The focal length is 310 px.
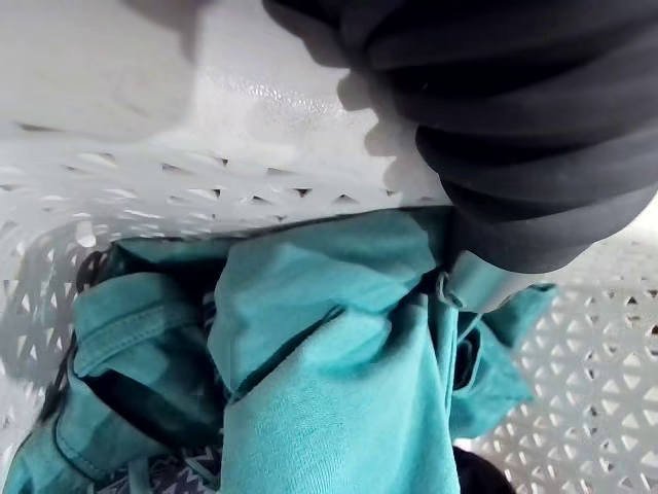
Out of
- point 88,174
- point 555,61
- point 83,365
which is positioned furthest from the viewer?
point 83,365

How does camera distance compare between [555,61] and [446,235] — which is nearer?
[555,61]

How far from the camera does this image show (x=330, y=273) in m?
0.092

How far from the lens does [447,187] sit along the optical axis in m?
0.071

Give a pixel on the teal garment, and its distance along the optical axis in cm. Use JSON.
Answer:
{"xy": [339, 391], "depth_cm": 8.7}

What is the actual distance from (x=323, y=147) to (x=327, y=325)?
0.163 feet

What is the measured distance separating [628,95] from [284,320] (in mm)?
84

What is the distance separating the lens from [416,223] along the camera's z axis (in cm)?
9.1

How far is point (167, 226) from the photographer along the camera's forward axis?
121mm

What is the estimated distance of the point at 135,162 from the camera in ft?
0.229

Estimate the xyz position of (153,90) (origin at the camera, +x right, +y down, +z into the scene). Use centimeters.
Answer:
(-3.1, -2.8, 5.1)

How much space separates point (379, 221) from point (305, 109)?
0.041 metres

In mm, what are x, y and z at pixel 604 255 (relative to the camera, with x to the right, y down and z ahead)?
(118, 0, 138)

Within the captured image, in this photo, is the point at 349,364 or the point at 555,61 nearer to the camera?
the point at 555,61

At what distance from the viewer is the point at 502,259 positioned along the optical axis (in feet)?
0.255

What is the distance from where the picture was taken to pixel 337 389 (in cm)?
8.7

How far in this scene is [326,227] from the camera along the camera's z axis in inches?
3.64

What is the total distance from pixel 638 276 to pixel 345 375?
0.164 metres
